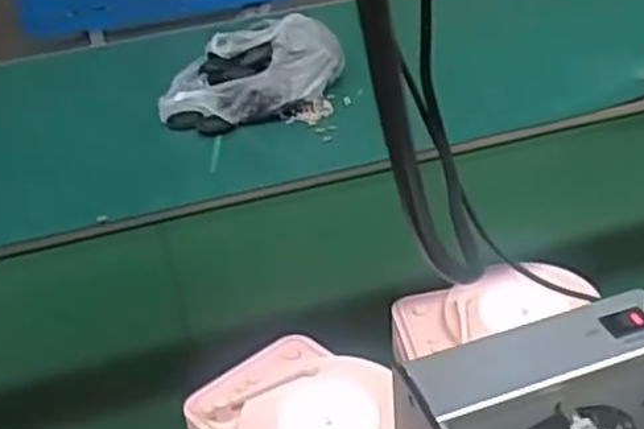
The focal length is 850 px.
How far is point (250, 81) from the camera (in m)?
0.879
